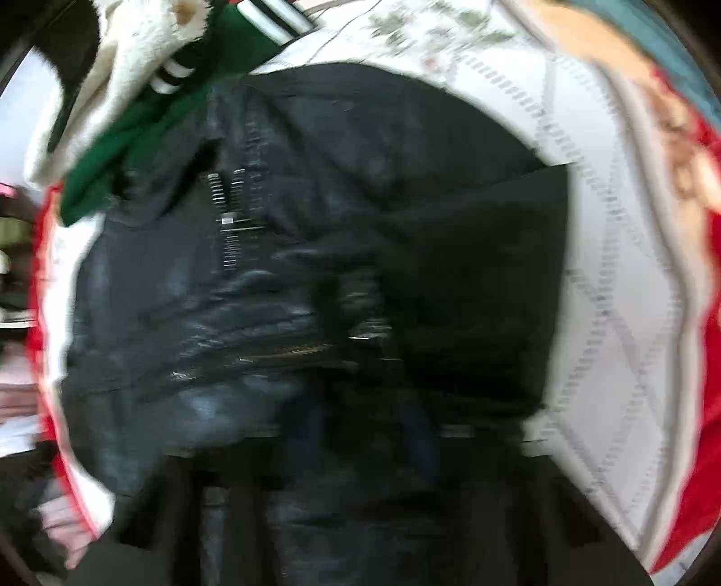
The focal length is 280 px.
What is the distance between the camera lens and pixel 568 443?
0.11 m

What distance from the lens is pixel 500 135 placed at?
5.05 inches

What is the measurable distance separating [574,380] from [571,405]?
1.5 centimetres

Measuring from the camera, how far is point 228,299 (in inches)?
5.30

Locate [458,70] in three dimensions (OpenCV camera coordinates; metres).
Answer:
(0.082, -0.186, 0.157)

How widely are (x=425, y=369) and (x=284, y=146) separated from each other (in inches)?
5.37

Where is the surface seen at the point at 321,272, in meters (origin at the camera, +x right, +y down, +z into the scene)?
(-0.016, -0.013, 0.125)

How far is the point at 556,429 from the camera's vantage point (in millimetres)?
117

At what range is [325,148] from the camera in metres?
0.13

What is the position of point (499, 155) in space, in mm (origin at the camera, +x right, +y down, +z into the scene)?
(80, -81, 127)

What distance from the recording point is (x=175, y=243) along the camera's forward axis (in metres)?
0.16

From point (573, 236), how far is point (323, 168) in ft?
0.45

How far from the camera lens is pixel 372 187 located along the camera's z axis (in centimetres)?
12.9

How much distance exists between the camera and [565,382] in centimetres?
11.7

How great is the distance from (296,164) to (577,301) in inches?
6.61

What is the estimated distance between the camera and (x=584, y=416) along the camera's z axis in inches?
4.32
